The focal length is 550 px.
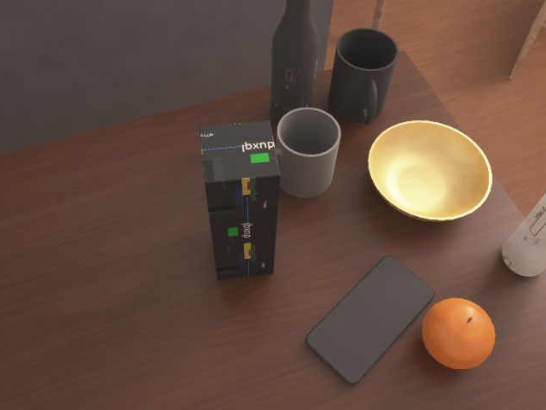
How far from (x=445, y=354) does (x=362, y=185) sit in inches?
10.08

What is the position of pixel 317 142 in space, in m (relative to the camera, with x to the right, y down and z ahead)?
(0.060, -0.085, 0.745)

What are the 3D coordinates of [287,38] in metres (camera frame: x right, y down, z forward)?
(0.018, -0.201, 0.667)

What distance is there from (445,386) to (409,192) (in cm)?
25.2

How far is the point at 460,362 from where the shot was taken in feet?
1.882

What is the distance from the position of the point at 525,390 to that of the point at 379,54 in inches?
18.63

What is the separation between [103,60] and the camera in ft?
3.378

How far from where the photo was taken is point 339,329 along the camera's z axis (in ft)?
2.058

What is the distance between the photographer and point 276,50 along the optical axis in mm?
686

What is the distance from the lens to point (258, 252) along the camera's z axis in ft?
2.028

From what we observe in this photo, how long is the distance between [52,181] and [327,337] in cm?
41.4

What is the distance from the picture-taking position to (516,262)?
66.3 centimetres

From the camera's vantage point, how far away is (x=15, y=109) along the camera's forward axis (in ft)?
3.438

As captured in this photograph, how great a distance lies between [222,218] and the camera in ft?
1.790

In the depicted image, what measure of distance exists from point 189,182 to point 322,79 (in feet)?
0.897

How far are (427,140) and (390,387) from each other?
34.0 centimetres

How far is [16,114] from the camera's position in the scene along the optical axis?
1057mm

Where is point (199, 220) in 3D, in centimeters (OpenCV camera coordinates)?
(-9.5, 2.0, 70.8)
